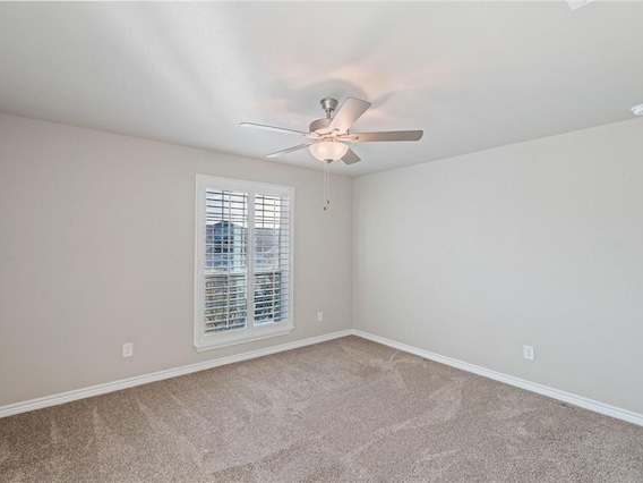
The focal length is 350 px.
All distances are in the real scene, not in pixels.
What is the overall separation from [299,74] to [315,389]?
272 centimetres

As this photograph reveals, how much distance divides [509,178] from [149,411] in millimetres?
4006

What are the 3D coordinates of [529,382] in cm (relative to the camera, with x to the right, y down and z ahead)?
(201, 137, 345)

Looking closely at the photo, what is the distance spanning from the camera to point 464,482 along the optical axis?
2079 mm

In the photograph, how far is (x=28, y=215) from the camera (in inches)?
108

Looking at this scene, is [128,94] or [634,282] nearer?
[128,94]

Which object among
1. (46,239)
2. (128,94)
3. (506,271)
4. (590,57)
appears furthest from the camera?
(506,271)

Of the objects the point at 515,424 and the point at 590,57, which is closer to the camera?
the point at 590,57

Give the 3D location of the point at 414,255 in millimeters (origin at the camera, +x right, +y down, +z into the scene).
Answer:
(1193, 181, 4503)

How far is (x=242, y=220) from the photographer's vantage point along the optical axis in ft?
13.2

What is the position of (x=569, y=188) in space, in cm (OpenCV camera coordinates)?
(224, -48, 323)

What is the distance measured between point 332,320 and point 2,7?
4.46 meters

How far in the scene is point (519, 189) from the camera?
356 centimetres

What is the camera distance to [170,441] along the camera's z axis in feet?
7.80

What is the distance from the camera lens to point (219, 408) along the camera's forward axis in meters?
2.88

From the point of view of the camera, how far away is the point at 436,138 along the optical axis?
11.2ft

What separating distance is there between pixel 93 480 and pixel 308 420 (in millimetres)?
1457

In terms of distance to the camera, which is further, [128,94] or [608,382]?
[608,382]

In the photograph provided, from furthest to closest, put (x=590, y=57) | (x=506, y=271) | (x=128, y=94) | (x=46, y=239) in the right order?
1. (x=506, y=271)
2. (x=46, y=239)
3. (x=128, y=94)
4. (x=590, y=57)

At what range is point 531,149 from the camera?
346cm

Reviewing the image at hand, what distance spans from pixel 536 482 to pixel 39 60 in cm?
379

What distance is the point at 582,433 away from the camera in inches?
105

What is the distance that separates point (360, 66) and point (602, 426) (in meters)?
3.22
